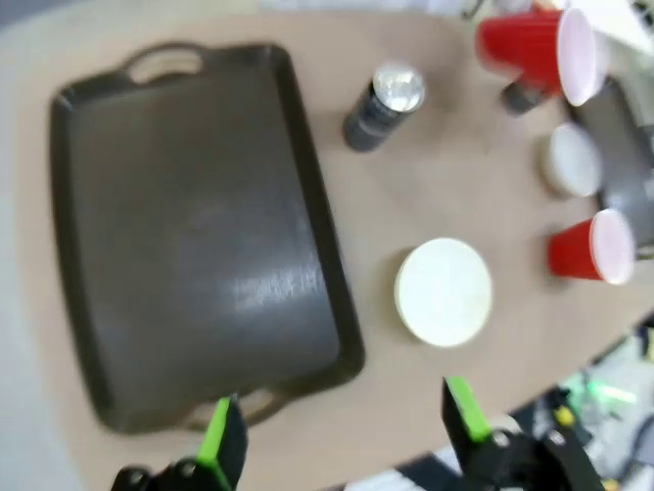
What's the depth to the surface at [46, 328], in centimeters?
30.9 cm
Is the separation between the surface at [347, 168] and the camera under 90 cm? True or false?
true
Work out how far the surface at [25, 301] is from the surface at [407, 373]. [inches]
17.2 in
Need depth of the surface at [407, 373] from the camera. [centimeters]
39.9 cm
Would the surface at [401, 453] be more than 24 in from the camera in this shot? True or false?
false
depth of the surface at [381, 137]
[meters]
0.378 m
